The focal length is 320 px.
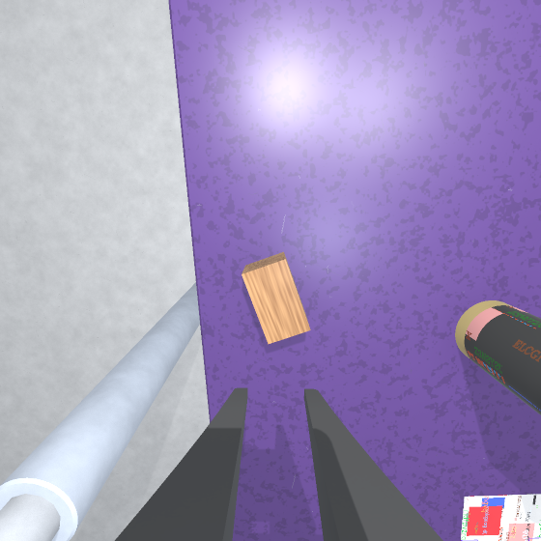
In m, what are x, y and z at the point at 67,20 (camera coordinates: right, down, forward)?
(-0.680, -0.835, 1.086)

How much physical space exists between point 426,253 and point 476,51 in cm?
16.3

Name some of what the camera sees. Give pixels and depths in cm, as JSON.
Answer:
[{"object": "block", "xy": [275, 298], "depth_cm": 25.8}]

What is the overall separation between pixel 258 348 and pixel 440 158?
23.0 centimetres

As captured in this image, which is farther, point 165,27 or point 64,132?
point 64,132

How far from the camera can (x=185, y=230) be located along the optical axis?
1.226 meters

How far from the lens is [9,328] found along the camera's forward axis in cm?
131.2

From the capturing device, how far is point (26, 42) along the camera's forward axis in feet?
3.607

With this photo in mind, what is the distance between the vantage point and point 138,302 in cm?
128.6

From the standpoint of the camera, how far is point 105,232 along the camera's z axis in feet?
4.034

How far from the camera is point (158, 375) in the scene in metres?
0.569

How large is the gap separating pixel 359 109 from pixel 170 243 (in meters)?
1.074

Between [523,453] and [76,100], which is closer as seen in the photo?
[523,453]

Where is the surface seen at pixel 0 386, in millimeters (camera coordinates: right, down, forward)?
(-1136, 490, 1365)

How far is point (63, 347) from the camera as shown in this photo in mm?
1327

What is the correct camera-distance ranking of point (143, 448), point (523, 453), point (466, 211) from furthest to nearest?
1. point (143, 448)
2. point (523, 453)
3. point (466, 211)

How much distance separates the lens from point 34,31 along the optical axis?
3.585 feet

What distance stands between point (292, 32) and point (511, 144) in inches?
7.92
